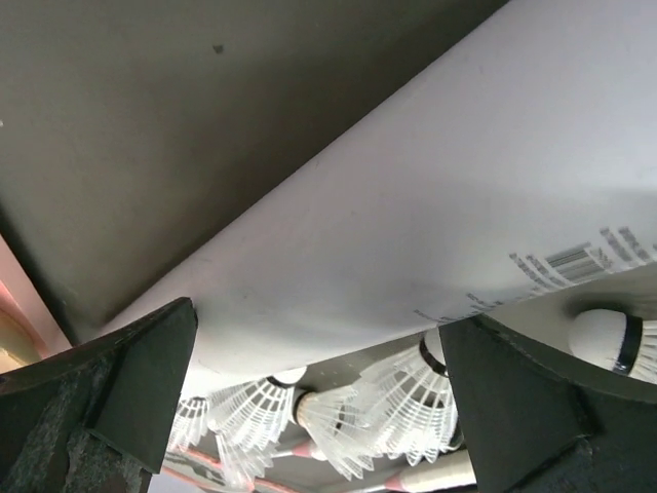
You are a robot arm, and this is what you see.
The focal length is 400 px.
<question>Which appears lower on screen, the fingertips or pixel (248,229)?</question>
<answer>The fingertips</answer>
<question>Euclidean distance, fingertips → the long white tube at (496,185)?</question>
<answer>8.7 centimetres</answer>
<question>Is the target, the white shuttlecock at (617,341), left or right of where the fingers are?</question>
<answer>Right</answer>
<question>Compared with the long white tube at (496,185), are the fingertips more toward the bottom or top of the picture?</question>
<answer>Bottom</answer>
